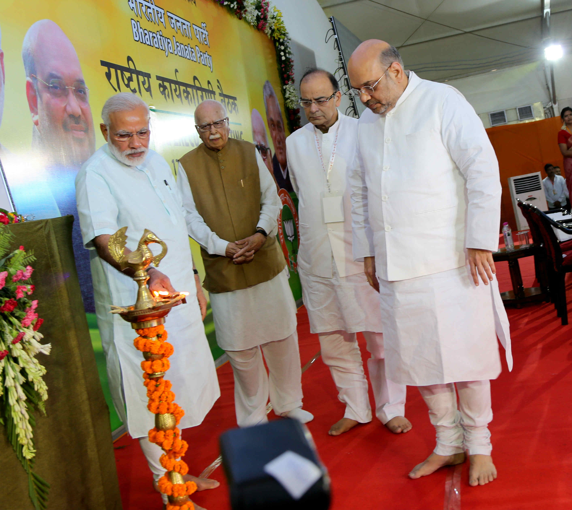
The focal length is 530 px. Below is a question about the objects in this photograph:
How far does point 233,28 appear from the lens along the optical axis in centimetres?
579

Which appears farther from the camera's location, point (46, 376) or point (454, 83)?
point (454, 83)

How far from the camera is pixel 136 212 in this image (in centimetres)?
213

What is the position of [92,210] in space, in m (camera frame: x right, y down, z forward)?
(-0.74, -0.17, 2.04)

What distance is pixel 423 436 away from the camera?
2586 millimetres

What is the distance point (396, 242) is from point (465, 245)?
0.26 m

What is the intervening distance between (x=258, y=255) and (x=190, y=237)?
709 mm

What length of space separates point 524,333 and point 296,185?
7.57 feet

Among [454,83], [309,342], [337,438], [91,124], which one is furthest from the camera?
[454,83]

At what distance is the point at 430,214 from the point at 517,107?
14.8 m

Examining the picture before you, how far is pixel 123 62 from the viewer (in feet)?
12.5

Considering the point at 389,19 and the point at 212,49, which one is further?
the point at 389,19

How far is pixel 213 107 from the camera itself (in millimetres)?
2740

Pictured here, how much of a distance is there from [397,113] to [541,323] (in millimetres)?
2919

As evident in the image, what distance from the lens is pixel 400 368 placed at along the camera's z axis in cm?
217

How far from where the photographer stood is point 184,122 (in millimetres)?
4621

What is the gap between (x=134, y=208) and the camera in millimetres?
2127

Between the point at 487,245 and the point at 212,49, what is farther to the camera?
the point at 212,49

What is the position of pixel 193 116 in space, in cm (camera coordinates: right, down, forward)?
(-84, -126, 482)

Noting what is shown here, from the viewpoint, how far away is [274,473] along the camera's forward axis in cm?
40

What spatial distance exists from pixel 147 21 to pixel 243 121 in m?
1.74

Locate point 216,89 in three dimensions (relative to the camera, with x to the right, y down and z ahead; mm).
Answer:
(-685, -1632, 5238)

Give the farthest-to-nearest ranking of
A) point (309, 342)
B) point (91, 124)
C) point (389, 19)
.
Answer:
point (389, 19)
point (309, 342)
point (91, 124)
